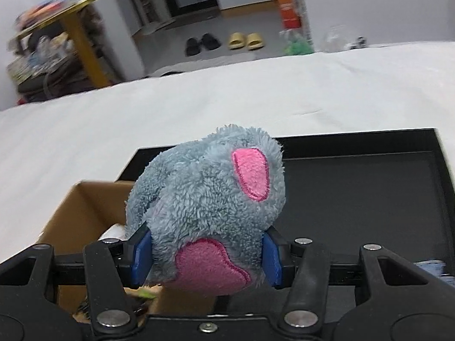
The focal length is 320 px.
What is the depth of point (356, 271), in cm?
8.2
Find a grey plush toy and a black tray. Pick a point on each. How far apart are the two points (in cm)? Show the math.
Grey plush toy: at (207, 206), depth ≈ 11.2 cm
Black tray: at (366, 188), depth ≈ 31.3 cm
Offset across the image ≈ 16.9 cm
Depth offset = 31.3 - 11.2 = 20.1 cm
Distance = √(offset across the image² + depth offset²) = √(16.9² + 20.1²) = 26.3 cm
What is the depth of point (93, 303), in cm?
6.0
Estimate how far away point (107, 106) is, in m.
0.728
